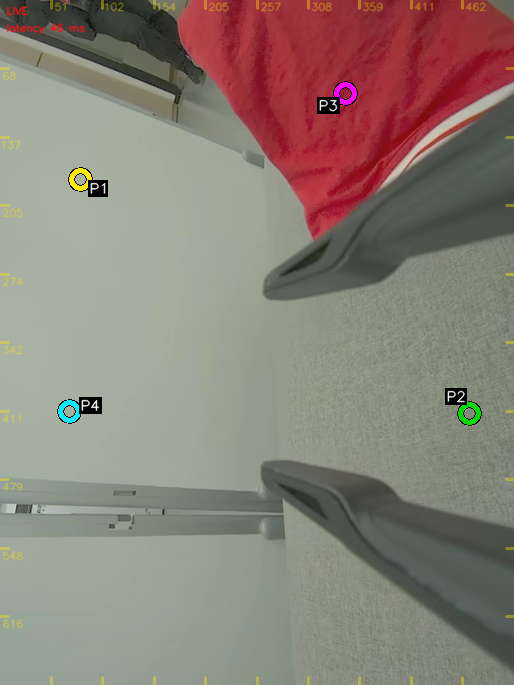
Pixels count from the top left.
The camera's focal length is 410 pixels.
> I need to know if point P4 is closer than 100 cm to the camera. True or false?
True
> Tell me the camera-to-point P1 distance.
91.4 cm
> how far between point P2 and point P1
93.7 cm
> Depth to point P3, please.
30.0 cm
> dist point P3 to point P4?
59.6 cm
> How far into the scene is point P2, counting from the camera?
23.4 cm
